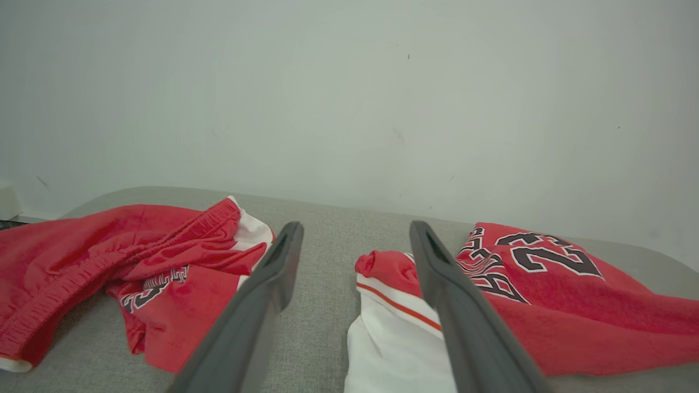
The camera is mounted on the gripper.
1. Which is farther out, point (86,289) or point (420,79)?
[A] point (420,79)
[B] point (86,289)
A
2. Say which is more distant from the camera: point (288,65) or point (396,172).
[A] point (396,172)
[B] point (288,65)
A
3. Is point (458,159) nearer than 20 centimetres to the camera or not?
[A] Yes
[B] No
B
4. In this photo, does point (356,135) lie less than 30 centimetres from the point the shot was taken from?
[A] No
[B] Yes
A
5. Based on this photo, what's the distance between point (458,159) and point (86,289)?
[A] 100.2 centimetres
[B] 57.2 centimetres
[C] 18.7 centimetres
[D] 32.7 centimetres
B
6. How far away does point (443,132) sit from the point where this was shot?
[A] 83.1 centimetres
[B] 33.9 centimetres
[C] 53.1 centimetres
C
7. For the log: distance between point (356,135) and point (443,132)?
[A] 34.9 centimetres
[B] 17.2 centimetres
B
